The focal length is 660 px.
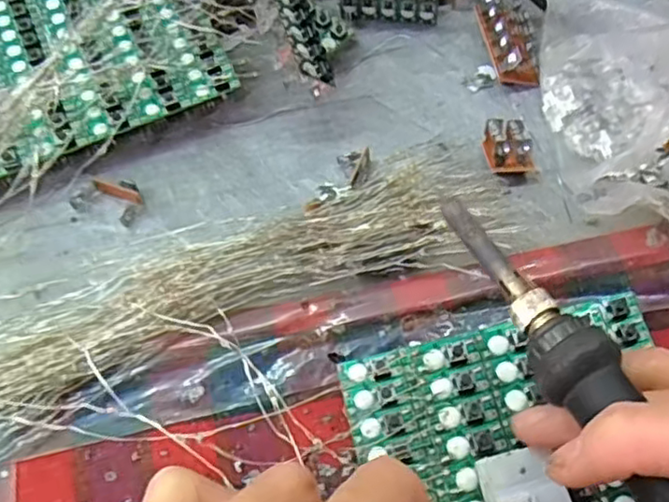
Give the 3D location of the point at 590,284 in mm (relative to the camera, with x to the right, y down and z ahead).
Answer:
(99, 13, 246)

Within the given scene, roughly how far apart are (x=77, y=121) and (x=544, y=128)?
198 mm

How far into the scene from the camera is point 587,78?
0.937 feet

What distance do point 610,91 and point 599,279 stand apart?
0.09 m

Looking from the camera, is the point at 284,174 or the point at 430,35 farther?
the point at 430,35

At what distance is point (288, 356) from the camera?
24.4 cm

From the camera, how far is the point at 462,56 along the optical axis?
0.31 m

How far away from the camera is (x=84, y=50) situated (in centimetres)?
29.8

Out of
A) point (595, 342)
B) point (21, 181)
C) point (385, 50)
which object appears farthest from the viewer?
point (385, 50)

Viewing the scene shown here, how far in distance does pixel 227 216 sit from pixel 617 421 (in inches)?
7.09

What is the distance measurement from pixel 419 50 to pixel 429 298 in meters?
0.13

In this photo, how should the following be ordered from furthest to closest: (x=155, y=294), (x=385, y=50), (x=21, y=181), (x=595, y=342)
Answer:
(x=385, y=50) → (x=21, y=181) → (x=155, y=294) → (x=595, y=342)

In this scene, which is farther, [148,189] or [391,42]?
[391,42]

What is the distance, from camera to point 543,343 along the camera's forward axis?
16.8 centimetres

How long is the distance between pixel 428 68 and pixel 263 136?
0.08m

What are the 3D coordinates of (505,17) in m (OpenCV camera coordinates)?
(0.081, -0.111, 0.303)

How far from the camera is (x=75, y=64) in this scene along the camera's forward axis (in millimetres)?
295

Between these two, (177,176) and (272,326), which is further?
(177,176)

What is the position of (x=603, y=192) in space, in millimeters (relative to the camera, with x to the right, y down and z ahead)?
(113, -25, 265)

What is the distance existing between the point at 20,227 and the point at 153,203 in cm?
5.1

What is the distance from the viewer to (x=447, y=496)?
19.2 centimetres

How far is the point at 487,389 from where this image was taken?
8.06 inches

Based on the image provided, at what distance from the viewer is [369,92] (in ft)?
0.99
